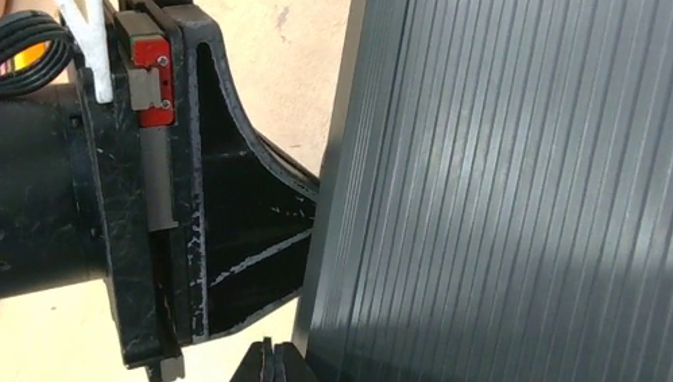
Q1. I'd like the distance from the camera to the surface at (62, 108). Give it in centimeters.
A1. 14.1 centimeters

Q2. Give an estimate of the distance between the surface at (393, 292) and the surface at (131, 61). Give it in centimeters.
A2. 7.7 centimeters

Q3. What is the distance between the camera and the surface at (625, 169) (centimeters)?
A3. 10.8 centimeters

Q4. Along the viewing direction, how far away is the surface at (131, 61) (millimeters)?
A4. 127 millimeters

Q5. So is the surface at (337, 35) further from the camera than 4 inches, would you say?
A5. yes

